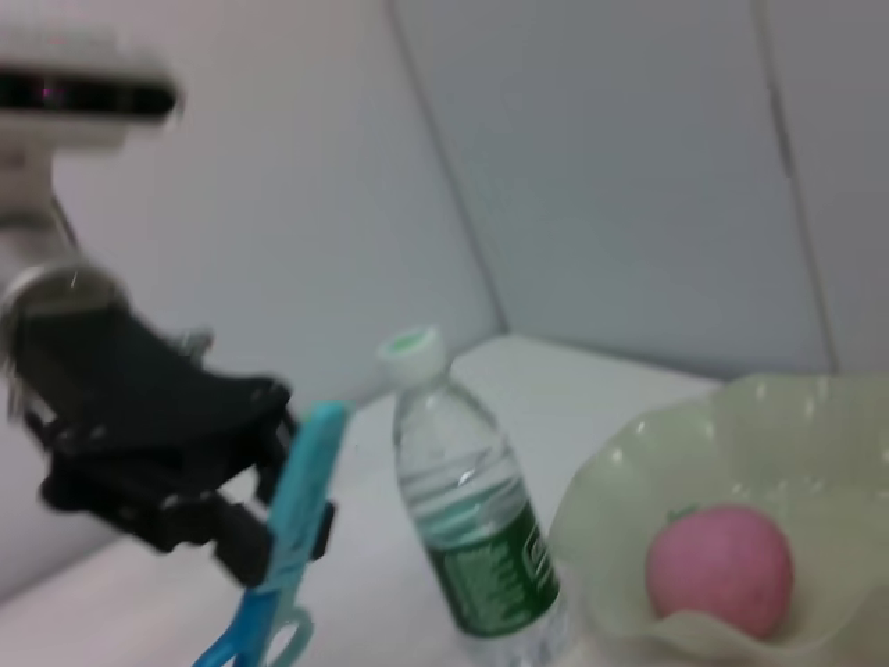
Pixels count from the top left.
Question: If someone viewed this photo upside down, would the bottle at (x=461, y=482) look lower than the cap at (x=411, y=355) to them?
(A) yes
(B) no
Answer: (B)

Question: Would turning the camera to the right make the fruit plate at (x=795, y=448) drift toward the edge of the frame?
(A) yes
(B) no
Answer: (B)

Question: Would the centre of the photo get closer to the fruit plate at (x=795, y=448) if the fruit plate at (x=795, y=448) were nudged slightly rightward?
(A) yes
(B) no
Answer: (B)

